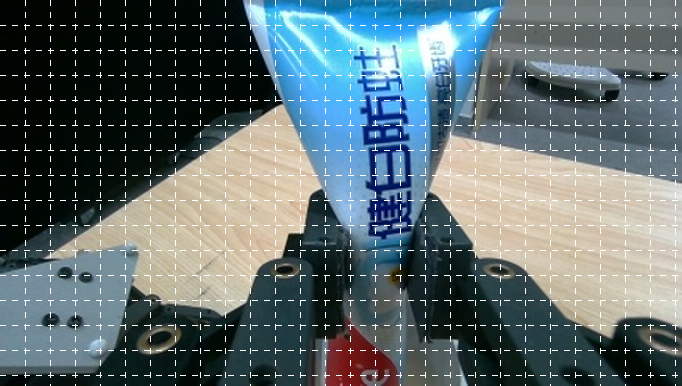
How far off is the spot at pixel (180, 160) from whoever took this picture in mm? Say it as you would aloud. one thousand six hundred nine millimetres
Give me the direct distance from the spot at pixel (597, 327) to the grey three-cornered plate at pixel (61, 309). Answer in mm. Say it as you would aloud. two hundred eighty-three millimetres
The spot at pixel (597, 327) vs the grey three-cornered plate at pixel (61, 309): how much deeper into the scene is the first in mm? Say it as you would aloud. ninety-four millimetres
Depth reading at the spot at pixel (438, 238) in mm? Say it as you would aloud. seventy-five millimetres
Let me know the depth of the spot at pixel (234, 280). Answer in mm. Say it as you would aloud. two hundred eighty millimetres
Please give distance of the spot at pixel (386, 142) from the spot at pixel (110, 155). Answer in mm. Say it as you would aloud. one thousand four hundred ninety-one millimetres
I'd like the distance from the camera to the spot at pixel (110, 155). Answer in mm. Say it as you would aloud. one thousand two hundred eighty-four millimetres
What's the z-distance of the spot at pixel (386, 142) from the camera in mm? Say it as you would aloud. seventy-four millimetres
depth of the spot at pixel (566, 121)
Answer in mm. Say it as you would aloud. one thousand four hundred seventy-five millimetres
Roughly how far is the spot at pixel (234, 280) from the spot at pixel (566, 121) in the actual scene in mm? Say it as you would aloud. one thousand six hundred thirty-two millimetres
